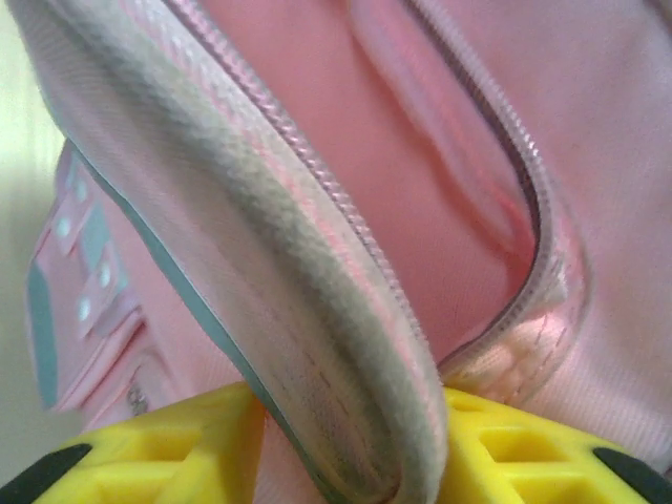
- fingertips → the large soft pink backpack seen at (x=343, y=257): 5.0 cm.
